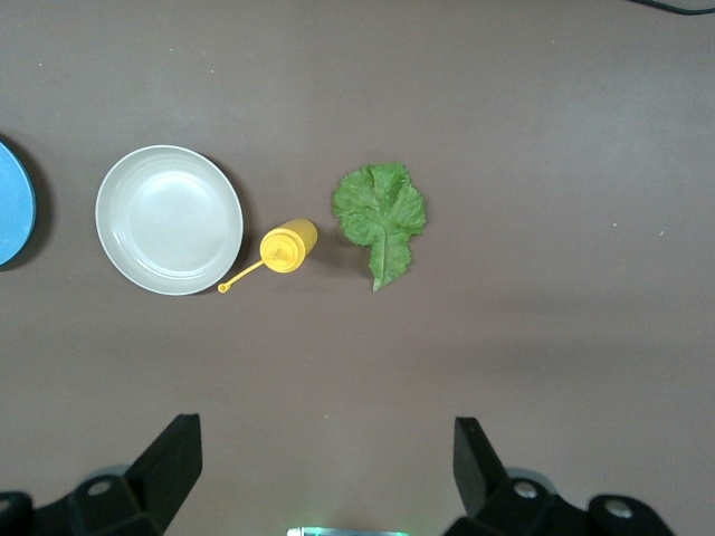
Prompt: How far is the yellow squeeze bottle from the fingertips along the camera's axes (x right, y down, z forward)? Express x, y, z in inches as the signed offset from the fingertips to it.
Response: (-2.5, -3.3, 10.8)

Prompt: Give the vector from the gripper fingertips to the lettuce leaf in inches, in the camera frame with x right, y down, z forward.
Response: (1.3, -5.6, 15.8)

